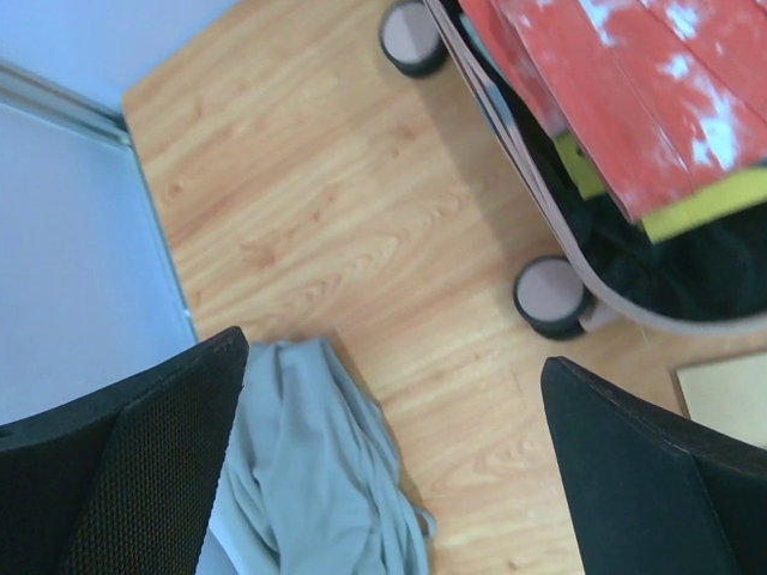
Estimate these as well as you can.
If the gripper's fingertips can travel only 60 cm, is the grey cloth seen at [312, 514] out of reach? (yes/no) No.
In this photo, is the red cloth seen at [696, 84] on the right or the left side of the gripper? right
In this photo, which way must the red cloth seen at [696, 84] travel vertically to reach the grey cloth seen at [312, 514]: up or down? down
